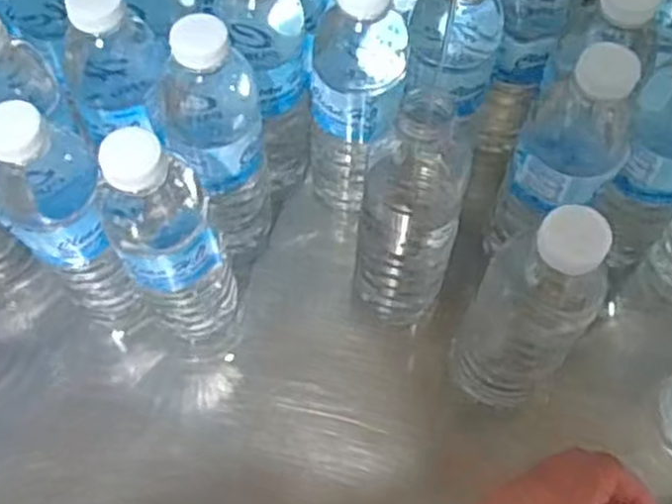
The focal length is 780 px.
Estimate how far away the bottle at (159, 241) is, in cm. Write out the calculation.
Endpoints: (118, 129), (216, 354)
Actual size ≈ 14.9 cm
Apparent size = √((216 − 118)² + (354 − 129)²) = 245 px
Depth = focal length × actual size / apparent size = 780 × 14.9 / 245 = 47.4 cm
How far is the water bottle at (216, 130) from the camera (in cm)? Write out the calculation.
Endpoints: (195, 13), (239, 278)
Actual size ≈ 17.7 cm
Apparent size = √((239 − 195)² + (278 − 13)²) = 269 px
Depth = focal length × actual size / apparent size = 780 × 17.7 / 269 = 51.3 cm
